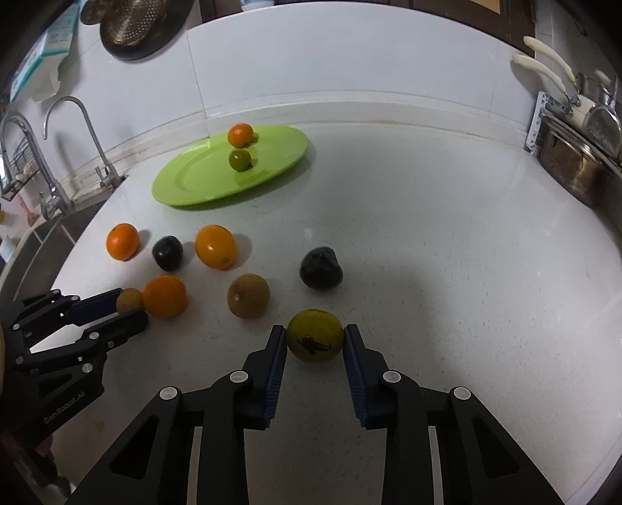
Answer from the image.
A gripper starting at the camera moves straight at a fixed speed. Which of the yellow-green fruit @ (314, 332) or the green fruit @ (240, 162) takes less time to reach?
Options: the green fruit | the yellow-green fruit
the yellow-green fruit
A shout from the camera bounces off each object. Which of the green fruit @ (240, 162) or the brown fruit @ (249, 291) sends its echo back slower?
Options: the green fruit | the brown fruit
the green fruit
